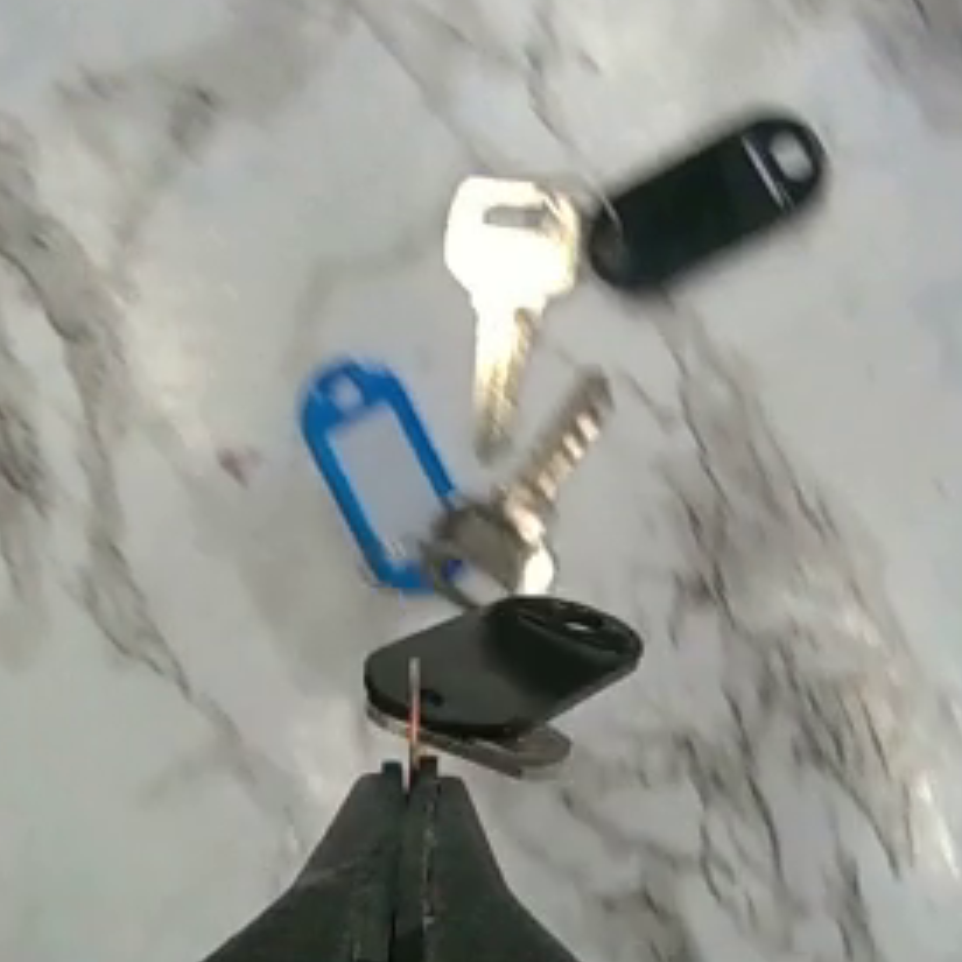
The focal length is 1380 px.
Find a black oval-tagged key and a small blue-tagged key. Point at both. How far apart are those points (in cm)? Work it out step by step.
Black oval-tagged key: pixel (753, 176), depth ≈ 25.8 cm
Small blue-tagged key: pixel (365, 432), depth ≈ 27.2 cm
Offset in the image plane ≈ 8.7 cm
Depth offset = 27.2 - 25.8 = 1.4 cm
Distance = √(offset in the image plane² + depth offset²) = √(8.7² + 1.4²) = 8.8 cm
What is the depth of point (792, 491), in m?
0.266
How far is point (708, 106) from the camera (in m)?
0.261
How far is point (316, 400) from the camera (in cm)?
27.3
